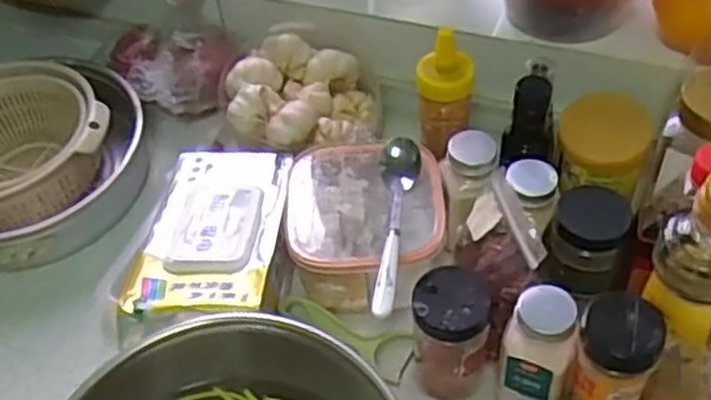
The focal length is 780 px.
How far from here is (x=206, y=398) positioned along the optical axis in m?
0.577

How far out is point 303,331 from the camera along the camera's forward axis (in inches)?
21.53

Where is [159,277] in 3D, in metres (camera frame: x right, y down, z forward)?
(-0.158, 0.062, 0.628)

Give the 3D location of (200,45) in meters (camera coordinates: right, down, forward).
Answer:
(-0.164, -0.163, 0.820)

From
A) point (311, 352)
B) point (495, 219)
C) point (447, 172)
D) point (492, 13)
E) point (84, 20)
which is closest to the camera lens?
point (311, 352)

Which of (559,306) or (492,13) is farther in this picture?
(492,13)

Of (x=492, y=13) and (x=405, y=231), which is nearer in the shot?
(x=405, y=231)

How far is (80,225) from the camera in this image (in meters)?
0.764

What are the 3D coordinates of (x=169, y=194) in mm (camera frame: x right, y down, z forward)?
(-169, -5, 705)

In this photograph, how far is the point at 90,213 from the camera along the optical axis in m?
0.772

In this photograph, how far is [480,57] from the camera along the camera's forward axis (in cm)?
79.6

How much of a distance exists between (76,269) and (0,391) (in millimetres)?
131

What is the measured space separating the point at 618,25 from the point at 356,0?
1.222 feet

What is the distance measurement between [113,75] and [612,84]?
1.715 feet

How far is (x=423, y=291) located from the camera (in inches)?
23.19

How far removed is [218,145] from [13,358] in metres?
0.294

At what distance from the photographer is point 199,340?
546 millimetres

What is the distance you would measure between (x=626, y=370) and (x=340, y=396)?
0.198 m

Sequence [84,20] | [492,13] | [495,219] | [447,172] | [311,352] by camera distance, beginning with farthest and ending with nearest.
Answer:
[84,20], [492,13], [447,172], [495,219], [311,352]

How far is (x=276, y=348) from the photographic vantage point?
0.549 metres

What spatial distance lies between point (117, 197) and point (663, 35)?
0.561 m

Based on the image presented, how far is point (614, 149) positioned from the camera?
0.647 metres
